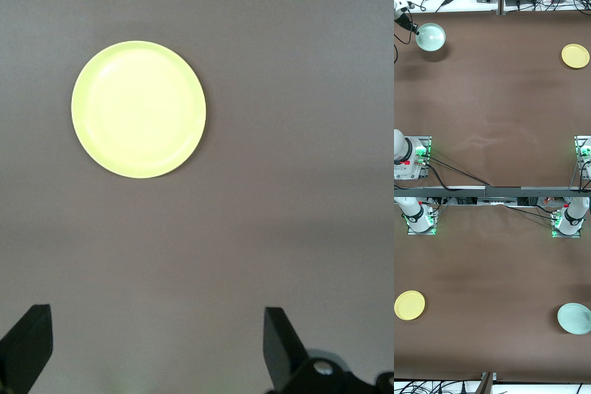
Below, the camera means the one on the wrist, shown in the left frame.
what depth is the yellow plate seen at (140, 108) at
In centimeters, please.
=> Somewhere near 50.1 cm.
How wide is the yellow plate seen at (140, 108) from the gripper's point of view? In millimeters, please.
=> Best guess: 186 mm.
